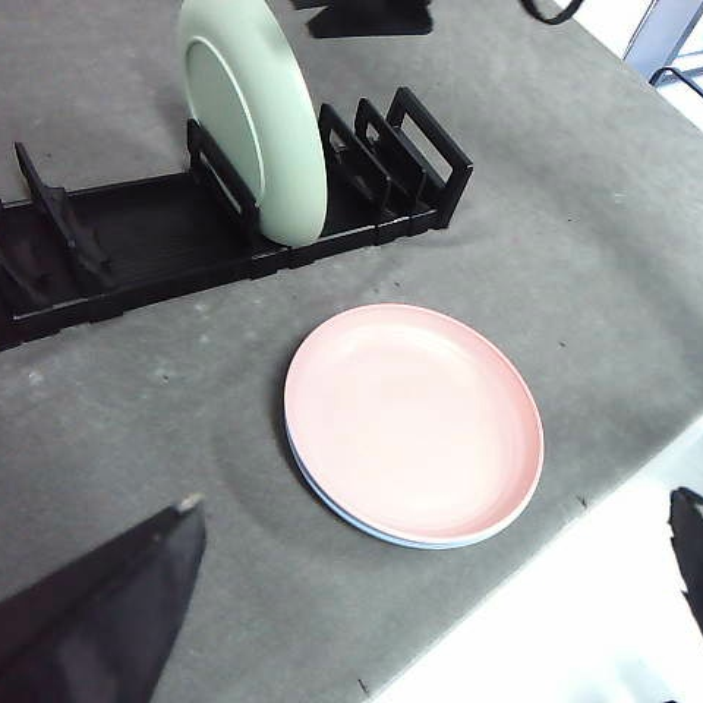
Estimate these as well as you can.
What's the actual width across the pink plate at (x=413, y=421) in centimetres?
19.9 centimetres
